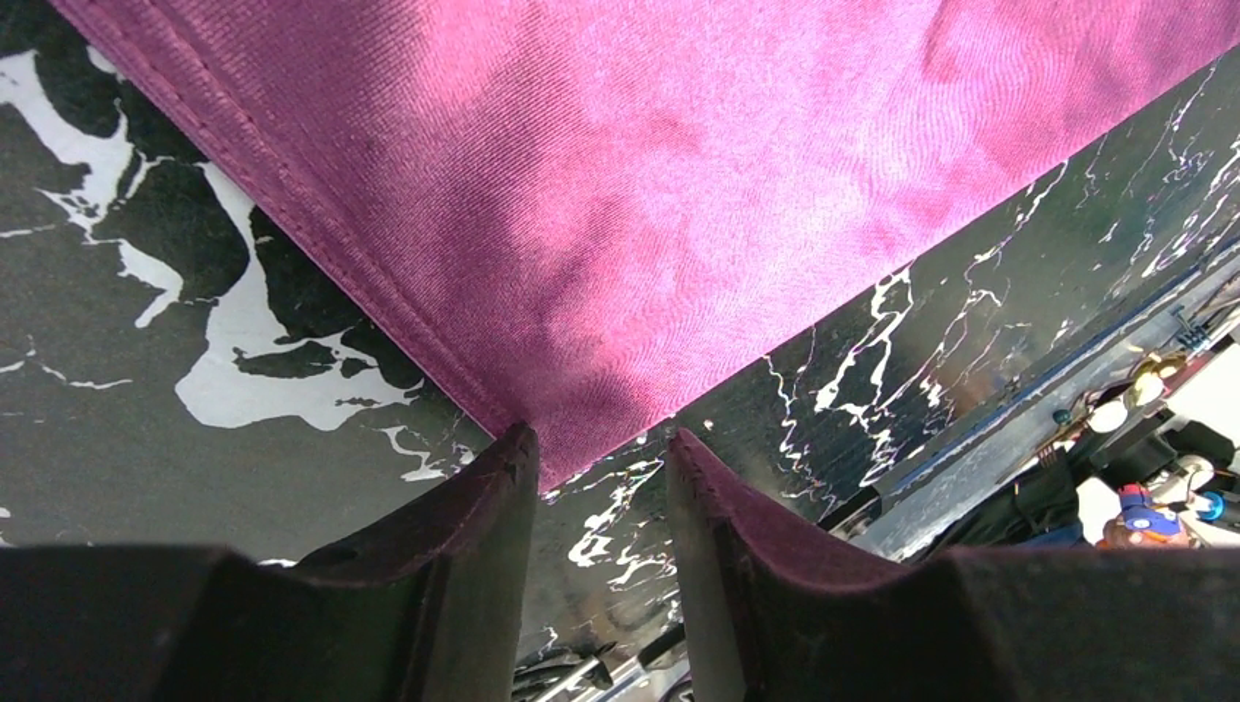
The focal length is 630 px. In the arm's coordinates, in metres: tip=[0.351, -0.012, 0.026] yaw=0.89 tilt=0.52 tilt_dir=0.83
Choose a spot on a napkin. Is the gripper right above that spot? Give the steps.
Napkin: pixel (658, 190)
Spot straight below the gripper: (582, 408)
Gap right in the image ≈ 0.019 m
Gap up in the image ≈ 0.054 m
Image right, in the arm's axes = (cos(yaw), sin(yaw)) = (cos(0.89), sin(0.89)) = (0.629, 0.777)
Image up, in the arm's axes = (-sin(yaw), cos(yaw)) = (-0.777, 0.629)
Move = gap right * image right + gap up * image up = 0.019 * (0.629, 0.777) + 0.054 * (-0.777, 0.629) = (-0.030, 0.049) m
New position = tip + move = (0.351, -0.012) + (-0.030, 0.049) = (0.321, 0.037) m
Distance to move = sqrt((-0.030)^2 + 0.049^2) = 0.057 m
Lined up (within 0.02 m)? 0.057 >= 0.02, so no
